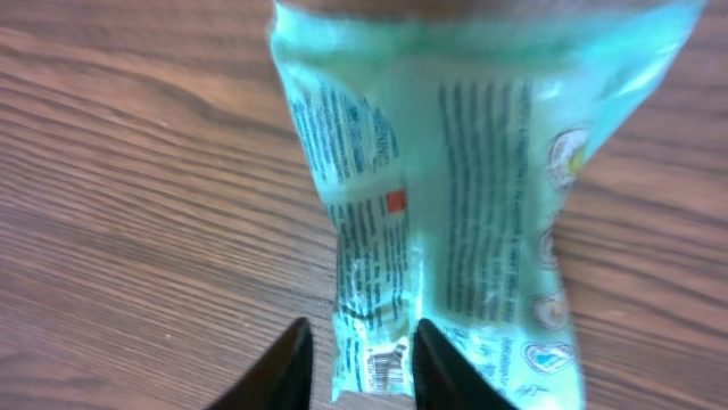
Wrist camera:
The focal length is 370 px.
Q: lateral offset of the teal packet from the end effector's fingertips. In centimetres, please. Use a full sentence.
Laterally, the teal packet lies away from the gripper tips by 2.5 cm to the right.
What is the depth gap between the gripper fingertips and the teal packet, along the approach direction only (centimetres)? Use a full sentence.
The forward distance from the fingertips along the tool axis to the teal packet is 2.7 cm.
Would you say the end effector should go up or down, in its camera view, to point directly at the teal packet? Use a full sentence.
In this camera frame, the fingers aim at the teal packet once they move up.
